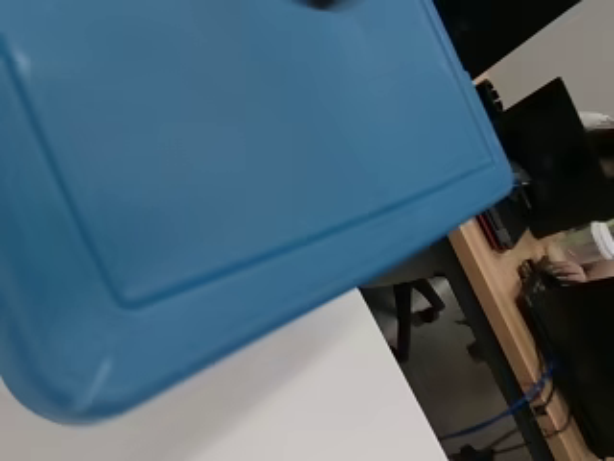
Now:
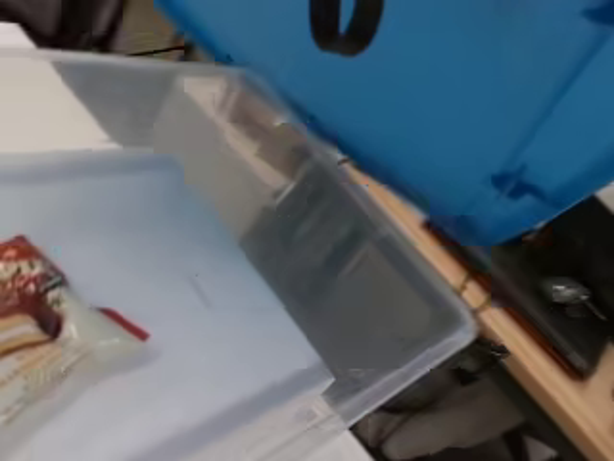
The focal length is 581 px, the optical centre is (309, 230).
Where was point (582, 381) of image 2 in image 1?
[500, 253]
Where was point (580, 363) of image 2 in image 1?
[506, 240]
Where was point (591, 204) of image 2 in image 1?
[557, 103]
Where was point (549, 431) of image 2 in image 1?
[463, 287]
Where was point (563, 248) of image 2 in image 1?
[517, 137]
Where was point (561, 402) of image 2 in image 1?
[481, 266]
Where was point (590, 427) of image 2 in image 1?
[497, 290]
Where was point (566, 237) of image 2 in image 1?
[524, 128]
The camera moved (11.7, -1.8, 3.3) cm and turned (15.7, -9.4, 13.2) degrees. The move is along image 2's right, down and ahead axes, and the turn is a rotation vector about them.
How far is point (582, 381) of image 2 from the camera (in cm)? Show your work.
Same point in image 1: (500, 253)
Lens distortion: small
Without the rotation = (500, 253) rotated by (-15.7, 9.4, -13.2) degrees = (643, 362)
Disparity in x = 643 - 582 = 61 px
Pixels from centre = 643 - 309 = 334 px
Depth = (focal length * move right - pixels from centre * move ahead) / disparity = (581 * 11.7 - 334 * 3.3) / 61 = (6797.7 - 1102.2) / 61 = 5695.5 / 61 = 93.4 cm
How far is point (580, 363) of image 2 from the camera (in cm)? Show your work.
Same point in image 1: (506, 240)
Lens distortion: small
Without the rotation = (506, 240) rotated by (-15.7, 9.4, -13.2) degrees = (644, 347)
Disparity in x = 644 - 580 = 64 px
Pixels from centre = 644 - 309 = 335 px
Depth = (focal length * move right - pixels from centre * move ahead) / disparity = (581 * 11.7 - 335 * 3.3) / 64 = (6797.7 - 1105.5) / 64 = 5692.2 / 64 = 88.9 cm
